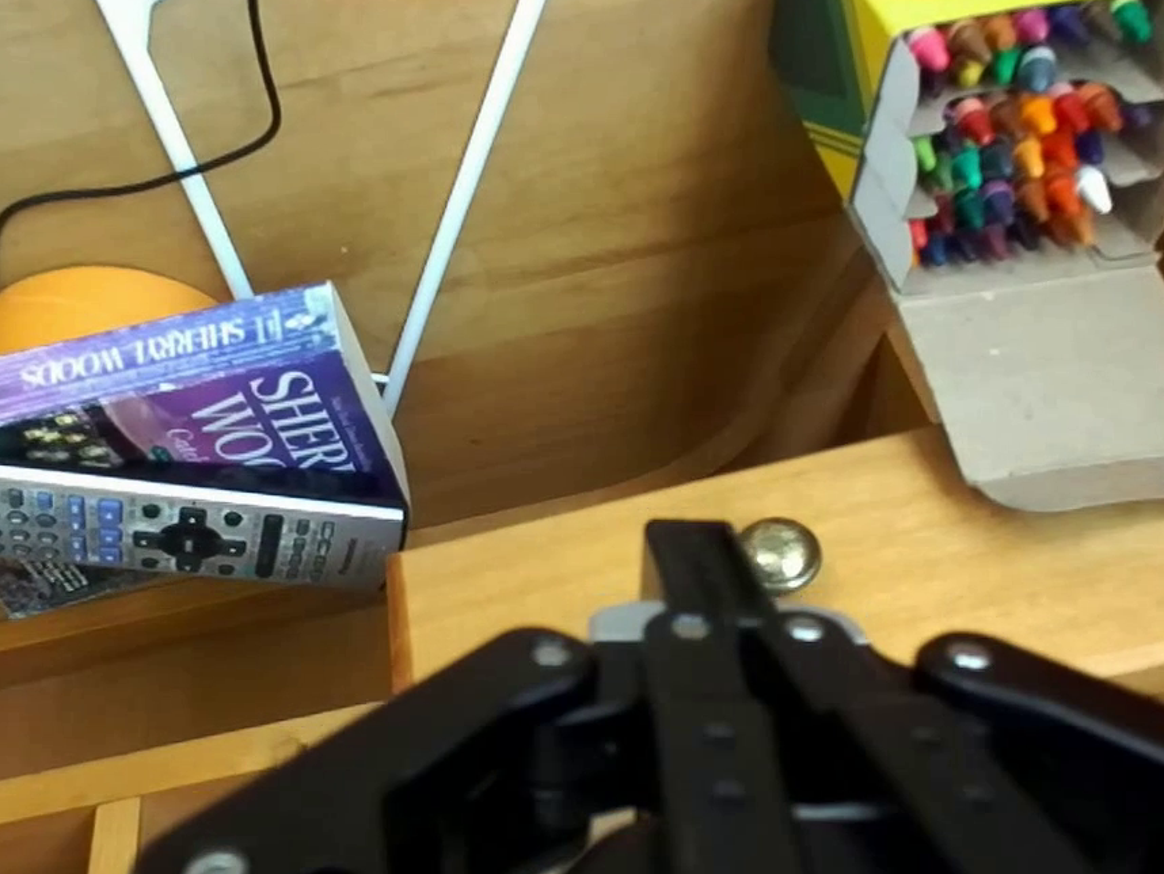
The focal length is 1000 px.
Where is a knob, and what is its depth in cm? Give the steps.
Pixel: (780, 555)
Edge pixels: (767, 519), (800, 590)
Size in pixels = sqrt((800 - 767)**2 + (590 - 519)**2) = 78 px
Real size ~ 2.0 cm
Distance from the camera = focal length * real size / size in pixels = 1000 * 2.0 / 78 = 25.6 cm
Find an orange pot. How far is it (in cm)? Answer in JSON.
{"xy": [84, 308], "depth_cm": 36.9}
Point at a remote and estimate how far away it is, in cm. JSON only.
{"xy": [102, 517], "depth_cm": 34.3}
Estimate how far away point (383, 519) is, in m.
0.36
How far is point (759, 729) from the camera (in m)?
0.10
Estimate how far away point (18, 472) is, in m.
0.33
